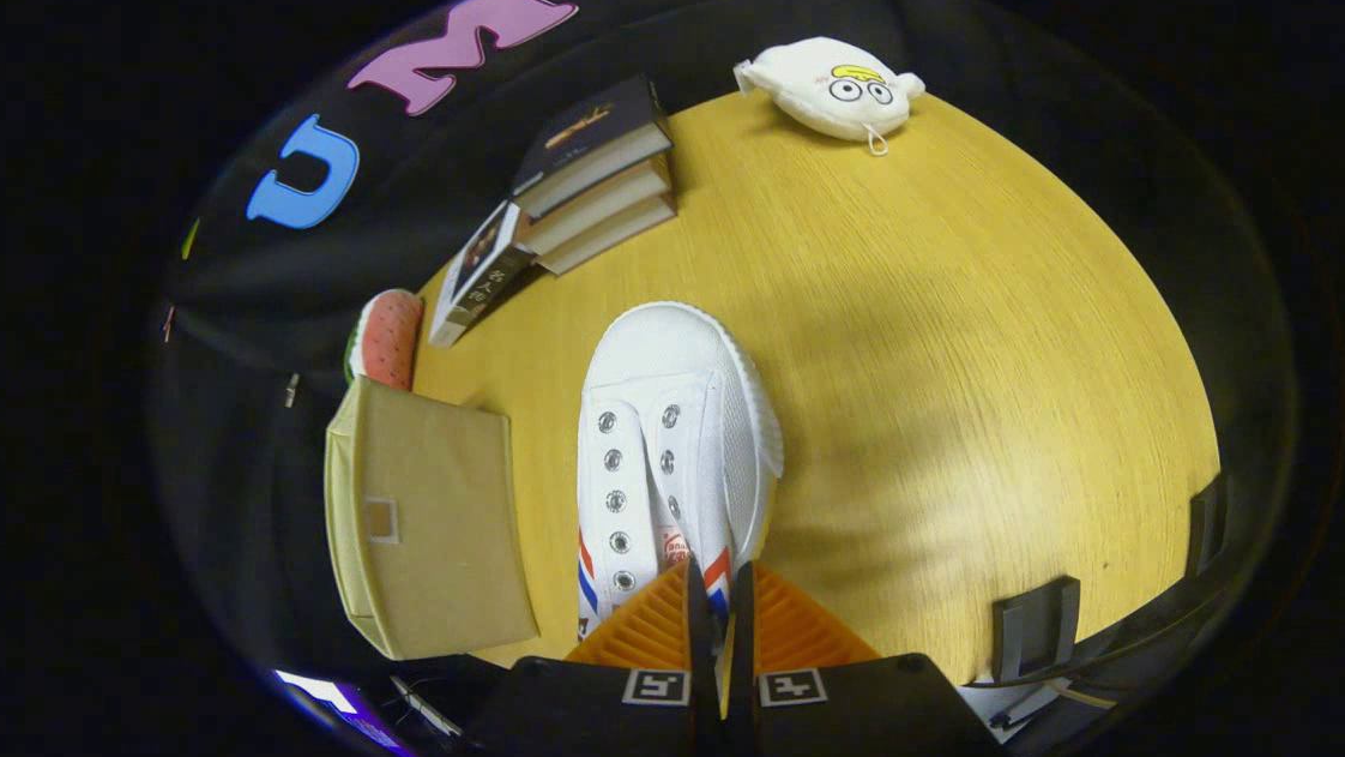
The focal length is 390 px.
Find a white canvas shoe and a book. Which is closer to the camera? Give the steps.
White canvas shoe: at (681, 448), depth ≈ 14.3 cm
Book: at (605, 132), depth ≈ 26.1 cm
Depths: 14.3 < 26.1
Answer: white canvas shoe
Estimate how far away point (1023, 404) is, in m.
0.192
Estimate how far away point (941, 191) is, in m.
0.240
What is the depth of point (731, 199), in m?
0.328
